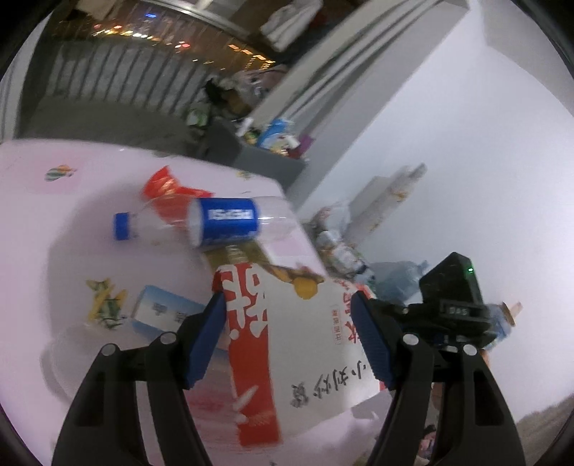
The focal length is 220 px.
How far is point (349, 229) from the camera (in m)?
1.726
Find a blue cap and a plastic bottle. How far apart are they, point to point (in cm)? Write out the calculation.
Blue cap: pixel (120, 219), depth: about 18.8 cm
Plastic bottle: pixel (210, 220), depth: about 23.5 cm
Difference across the image: about 9.4 cm
Depth difference = 23.5 - 18.8 = 4.7 cm
Straight-line distance = sqrt(difference across the image^2 + depth difference^2) = sqrt(9.4^2 + 4.7^2) = 10.5 cm
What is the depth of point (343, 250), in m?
1.493
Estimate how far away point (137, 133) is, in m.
1.224
